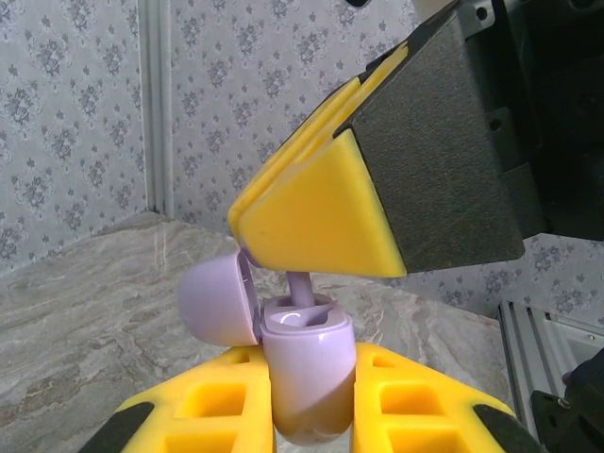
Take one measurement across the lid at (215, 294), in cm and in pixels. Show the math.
Actual size ≈ 1.9 cm
Edge pixels: (207, 261), (228, 346)
Size in pixels = √((228 - 207)² + (346 - 261)²) = 88 px
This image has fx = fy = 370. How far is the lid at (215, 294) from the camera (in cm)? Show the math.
Depth = focal length × actual size / size in pixels = 370 × 1.9 / 88 = 8.0 cm
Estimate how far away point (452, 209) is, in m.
0.084
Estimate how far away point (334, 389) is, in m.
0.074
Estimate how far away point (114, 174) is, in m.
0.713
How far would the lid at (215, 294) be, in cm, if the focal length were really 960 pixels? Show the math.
Depth = focal length × actual size / size in pixels = 960 × 1.9 / 88 = 20.7 cm
